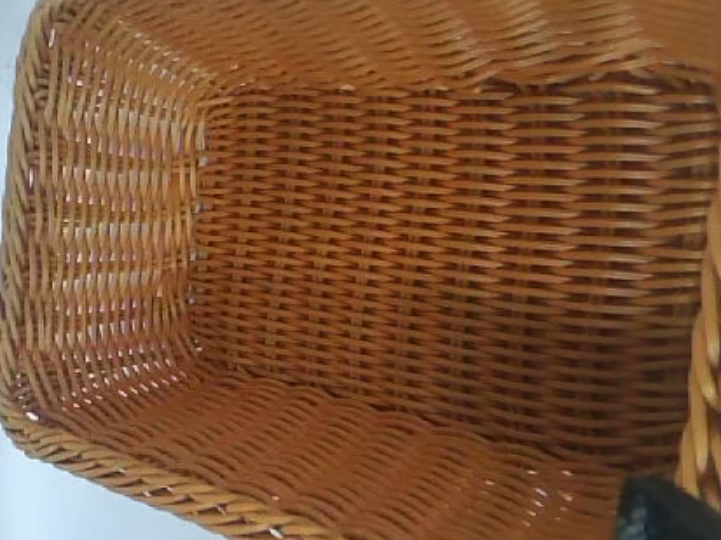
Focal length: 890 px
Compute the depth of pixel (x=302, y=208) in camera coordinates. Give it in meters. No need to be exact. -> around 0.36 m
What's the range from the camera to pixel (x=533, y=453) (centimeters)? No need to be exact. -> around 30 cm
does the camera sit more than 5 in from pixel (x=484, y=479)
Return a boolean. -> true
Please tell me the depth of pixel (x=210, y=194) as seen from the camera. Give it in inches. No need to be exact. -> around 15 in
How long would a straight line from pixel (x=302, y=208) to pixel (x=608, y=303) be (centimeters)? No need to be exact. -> around 13 cm
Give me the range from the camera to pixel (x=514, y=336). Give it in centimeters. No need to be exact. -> around 31 cm
